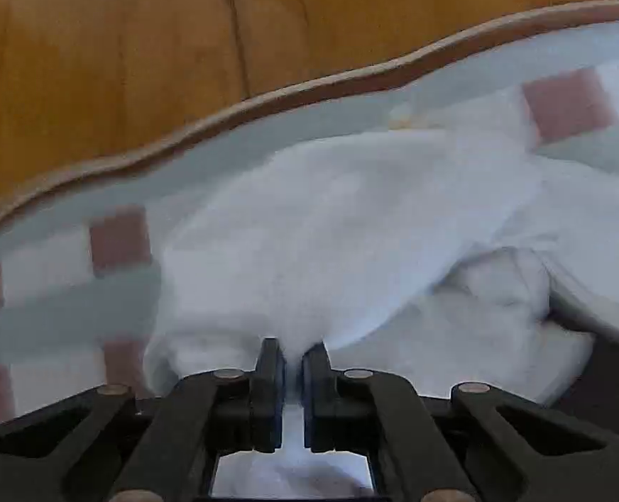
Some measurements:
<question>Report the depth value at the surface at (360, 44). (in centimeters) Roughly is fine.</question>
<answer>45cm</answer>
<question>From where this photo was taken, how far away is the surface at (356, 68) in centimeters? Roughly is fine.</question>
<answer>44cm</answer>
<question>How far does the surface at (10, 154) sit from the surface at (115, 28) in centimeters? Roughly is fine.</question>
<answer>20cm</answer>
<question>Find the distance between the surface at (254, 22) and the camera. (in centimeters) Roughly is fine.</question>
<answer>49cm</answer>
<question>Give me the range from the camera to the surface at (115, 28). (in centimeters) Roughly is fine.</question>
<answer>54cm</answer>
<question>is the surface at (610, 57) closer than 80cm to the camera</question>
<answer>Yes</answer>
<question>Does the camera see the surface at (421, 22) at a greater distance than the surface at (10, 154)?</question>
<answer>No</answer>
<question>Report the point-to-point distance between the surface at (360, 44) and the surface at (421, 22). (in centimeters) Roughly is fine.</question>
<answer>6cm</answer>
